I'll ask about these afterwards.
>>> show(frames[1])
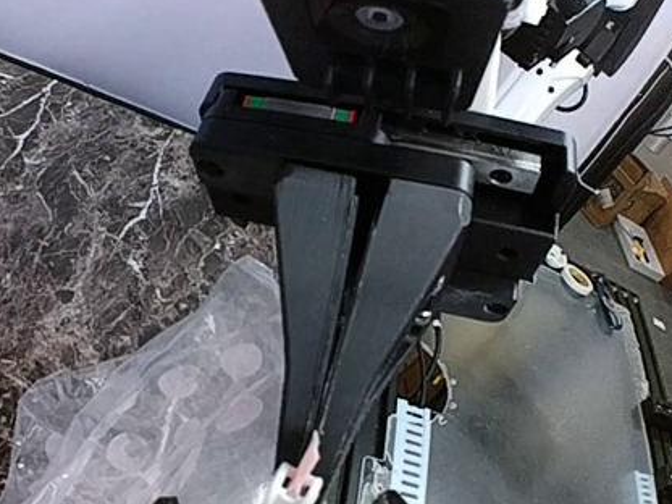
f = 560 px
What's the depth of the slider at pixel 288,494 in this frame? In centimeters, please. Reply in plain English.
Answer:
11.3 cm, roughly.
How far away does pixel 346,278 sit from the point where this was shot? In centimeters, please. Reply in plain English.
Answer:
Roughly 12.7 cm.
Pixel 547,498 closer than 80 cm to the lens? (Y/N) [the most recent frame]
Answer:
Y
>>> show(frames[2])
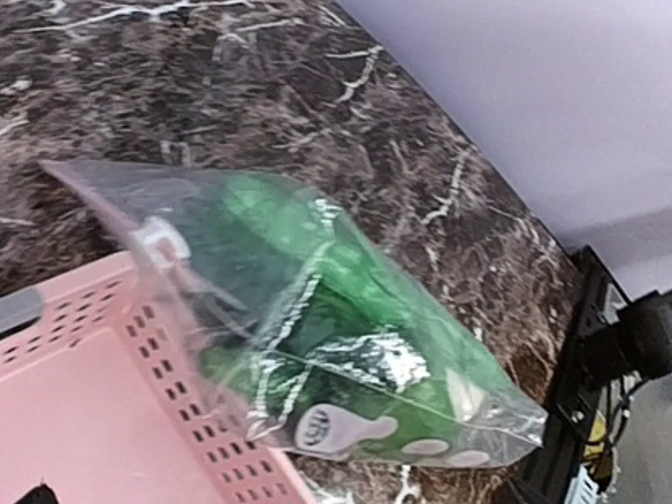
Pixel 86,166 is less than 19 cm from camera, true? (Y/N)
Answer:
N
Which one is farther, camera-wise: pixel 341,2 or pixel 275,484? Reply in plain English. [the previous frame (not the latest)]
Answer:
That would be pixel 275,484.
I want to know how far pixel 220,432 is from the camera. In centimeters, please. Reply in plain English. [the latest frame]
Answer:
Looks like 28.9 cm.
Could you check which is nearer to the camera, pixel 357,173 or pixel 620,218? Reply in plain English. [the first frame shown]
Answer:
Looks like pixel 357,173.
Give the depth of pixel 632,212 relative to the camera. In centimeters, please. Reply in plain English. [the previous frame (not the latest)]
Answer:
I'd estimate 301.8 cm.
